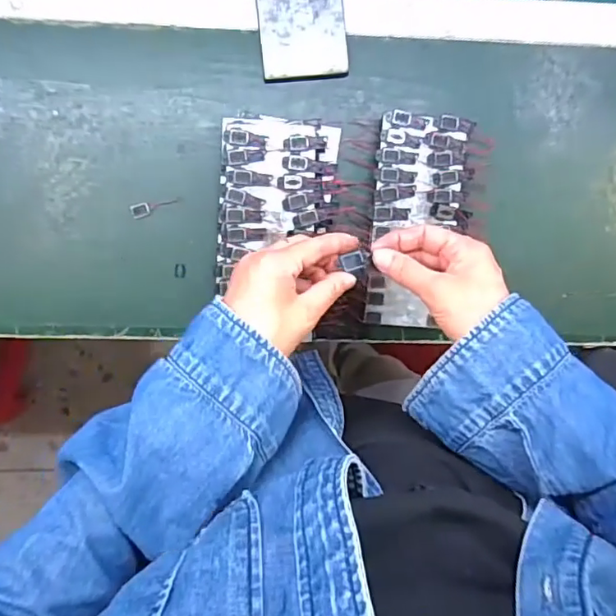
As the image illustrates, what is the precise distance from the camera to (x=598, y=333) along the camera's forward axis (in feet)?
1.911

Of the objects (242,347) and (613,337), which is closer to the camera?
(242,347)

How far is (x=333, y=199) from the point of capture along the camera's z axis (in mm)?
534

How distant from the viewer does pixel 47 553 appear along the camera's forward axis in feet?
1.077

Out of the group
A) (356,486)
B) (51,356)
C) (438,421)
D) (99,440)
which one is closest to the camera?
(356,486)

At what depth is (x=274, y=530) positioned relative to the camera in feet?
0.832

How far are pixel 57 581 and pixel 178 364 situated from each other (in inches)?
5.49

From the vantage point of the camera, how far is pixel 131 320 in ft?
1.773

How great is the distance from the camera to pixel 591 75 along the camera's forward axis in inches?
21.55

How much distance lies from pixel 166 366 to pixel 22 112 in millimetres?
308

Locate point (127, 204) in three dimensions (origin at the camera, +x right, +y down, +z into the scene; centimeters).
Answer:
(-17.5, -10.2, 52.4)

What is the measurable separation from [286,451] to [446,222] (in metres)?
0.263

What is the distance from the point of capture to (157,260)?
535 mm

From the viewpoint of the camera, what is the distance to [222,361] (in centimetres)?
36.0

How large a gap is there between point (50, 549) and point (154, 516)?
60mm

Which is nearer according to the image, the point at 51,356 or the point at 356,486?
the point at 356,486

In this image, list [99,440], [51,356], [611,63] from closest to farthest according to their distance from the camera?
[99,440]
[611,63]
[51,356]

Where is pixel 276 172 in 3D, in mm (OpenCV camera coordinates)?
(-29, -123, 490)

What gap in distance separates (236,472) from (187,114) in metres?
0.338

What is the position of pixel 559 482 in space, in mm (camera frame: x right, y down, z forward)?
(157, 108, 355)

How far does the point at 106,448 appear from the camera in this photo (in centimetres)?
35.3

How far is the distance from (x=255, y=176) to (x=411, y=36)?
0.207 meters

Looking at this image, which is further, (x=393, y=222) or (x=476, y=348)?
(x=393, y=222)
